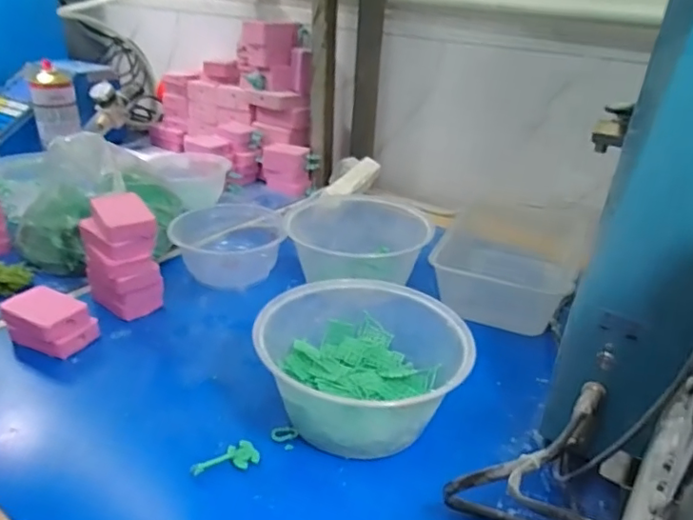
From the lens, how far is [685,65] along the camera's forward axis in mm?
282

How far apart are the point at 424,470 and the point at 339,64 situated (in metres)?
0.69

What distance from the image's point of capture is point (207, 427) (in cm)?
43.0

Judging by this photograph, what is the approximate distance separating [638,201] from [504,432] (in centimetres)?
21.3

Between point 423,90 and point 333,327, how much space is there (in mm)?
503

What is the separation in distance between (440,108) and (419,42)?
104 mm

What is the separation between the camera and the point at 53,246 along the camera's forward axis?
61.8 cm

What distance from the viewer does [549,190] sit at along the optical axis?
75.8 centimetres

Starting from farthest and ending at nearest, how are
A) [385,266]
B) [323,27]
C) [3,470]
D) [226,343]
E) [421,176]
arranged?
1. [421,176]
2. [323,27]
3. [385,266]
4. [226,343]
5. [3,470]

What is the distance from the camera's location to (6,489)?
0.37 metres

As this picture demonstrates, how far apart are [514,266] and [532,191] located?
0.14 m

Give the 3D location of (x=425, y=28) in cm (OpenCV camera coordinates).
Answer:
(12.1, -35.4, 82.9)

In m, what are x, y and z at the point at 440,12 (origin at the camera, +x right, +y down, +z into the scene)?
(0.141, -0.372, 0.817)

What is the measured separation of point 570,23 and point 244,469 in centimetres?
70.9

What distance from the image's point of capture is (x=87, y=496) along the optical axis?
0.37 meters

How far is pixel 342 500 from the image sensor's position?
37.7cm

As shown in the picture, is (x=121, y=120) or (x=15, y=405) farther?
(x=121, y=120)

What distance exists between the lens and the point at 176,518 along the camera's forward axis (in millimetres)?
355

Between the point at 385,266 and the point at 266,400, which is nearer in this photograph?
the point at 266,400

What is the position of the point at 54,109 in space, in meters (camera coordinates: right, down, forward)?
(-0.479, -0.248, 0.890)

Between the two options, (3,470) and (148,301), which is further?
(148,301)

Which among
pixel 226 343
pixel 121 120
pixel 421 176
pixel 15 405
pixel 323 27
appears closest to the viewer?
pixel 15 405

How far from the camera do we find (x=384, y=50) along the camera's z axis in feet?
2.80
